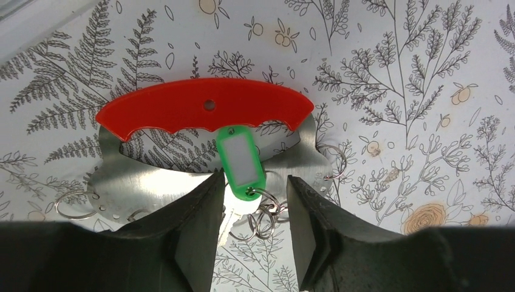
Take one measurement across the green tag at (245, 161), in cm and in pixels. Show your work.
Actual size: about 2.2 cm
Edges: (224, 168), (258, 157)
Size in pixels = sqrt((258 - 224)^2 + (168 - 157)^2) = 36 px
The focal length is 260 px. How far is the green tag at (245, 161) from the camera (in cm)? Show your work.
Depth = focal length * actual size / size in pixels = 260 * 2.2 / 36 = 15.9 cm
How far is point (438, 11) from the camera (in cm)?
14.8
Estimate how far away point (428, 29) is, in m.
0.152
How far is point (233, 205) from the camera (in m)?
0.168
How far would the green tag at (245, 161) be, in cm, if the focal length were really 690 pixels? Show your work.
Depth = focal length * actual size / size in pixels = 690 * 2.2 / 36 = 42.2 cm
